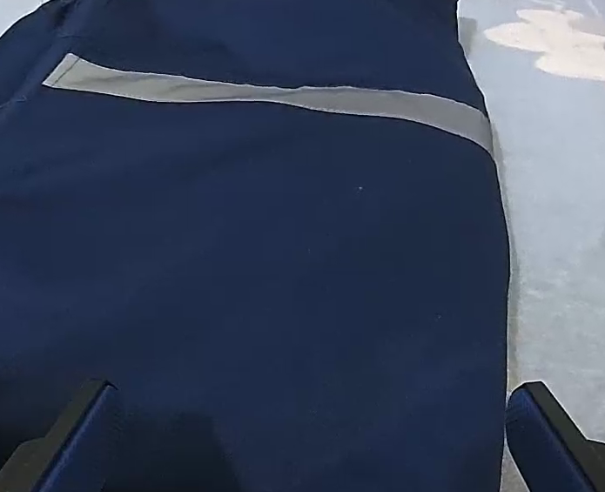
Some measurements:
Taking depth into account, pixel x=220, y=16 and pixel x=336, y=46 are 7.1 cm apart.
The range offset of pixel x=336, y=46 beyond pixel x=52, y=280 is 8.1 cm.
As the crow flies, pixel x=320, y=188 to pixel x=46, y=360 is 11.9 cm.
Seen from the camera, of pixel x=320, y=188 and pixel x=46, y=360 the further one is pixel x=320, y=188.
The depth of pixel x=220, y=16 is 27.8 cm.
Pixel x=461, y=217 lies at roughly 20.5 cm from the camera.
